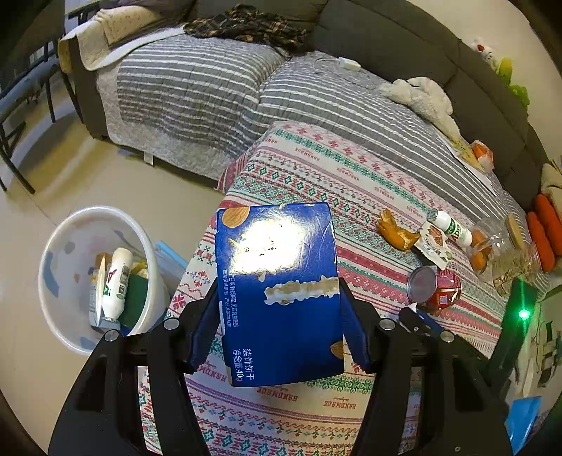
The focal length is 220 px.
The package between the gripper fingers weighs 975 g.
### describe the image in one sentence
A black gripper holds a shiny blue box over a patterned cloth with assorted small items on it, with a white bin on the floor to the left and a sofa with a striped cover behind.

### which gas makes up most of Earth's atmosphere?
Nitrogen

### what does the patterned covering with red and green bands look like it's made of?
Woven fabric

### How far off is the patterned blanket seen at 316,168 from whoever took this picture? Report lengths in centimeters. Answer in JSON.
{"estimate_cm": 31.4}

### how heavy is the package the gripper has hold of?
It weighs 975 g.

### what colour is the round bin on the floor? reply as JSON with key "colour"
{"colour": "white"}

